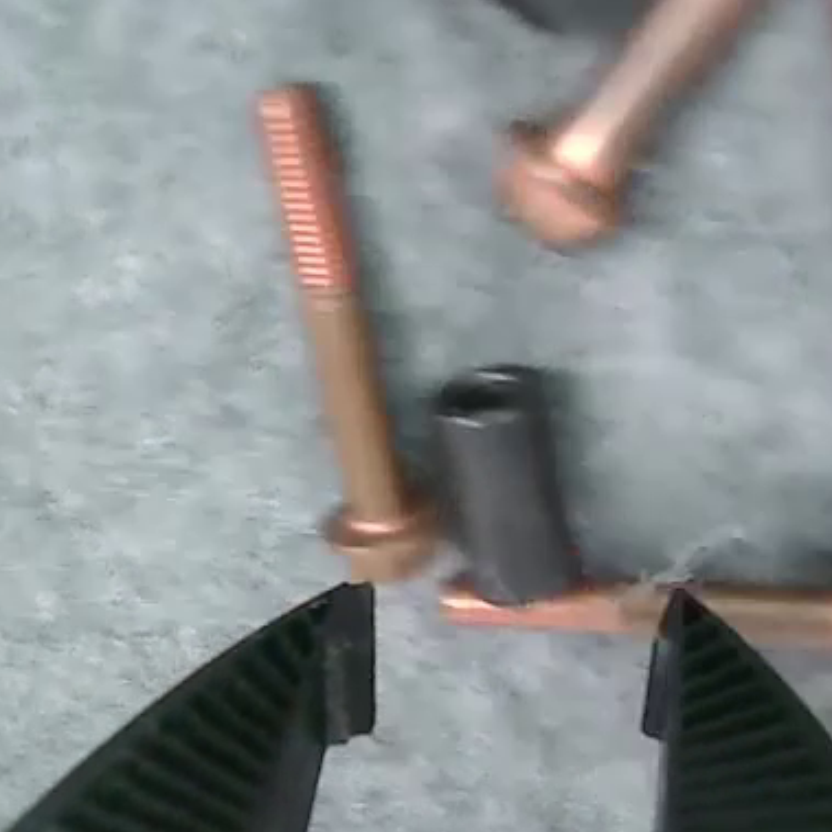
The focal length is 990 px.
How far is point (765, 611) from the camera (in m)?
0.158
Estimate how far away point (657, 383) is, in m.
0.152
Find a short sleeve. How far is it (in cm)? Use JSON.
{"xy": [499, 484], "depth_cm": 14.7}
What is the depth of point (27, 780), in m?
0.217
